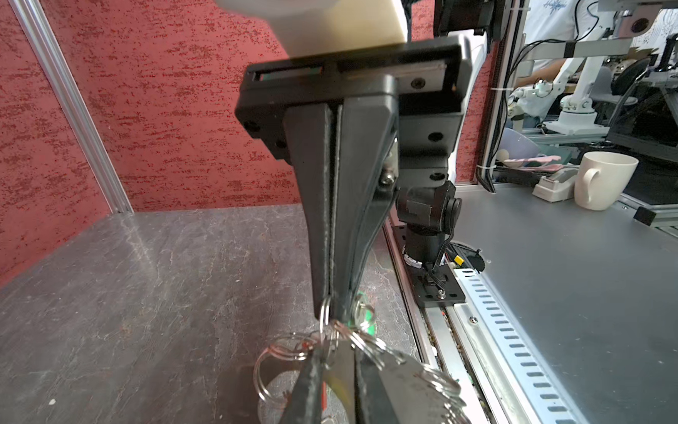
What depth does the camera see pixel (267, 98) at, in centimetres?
11.2 centimetres.
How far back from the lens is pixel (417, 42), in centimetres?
10.5 centimetres.
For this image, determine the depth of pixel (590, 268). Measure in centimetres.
42.1 centimetres.
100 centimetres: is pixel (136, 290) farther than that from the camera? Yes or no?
No.
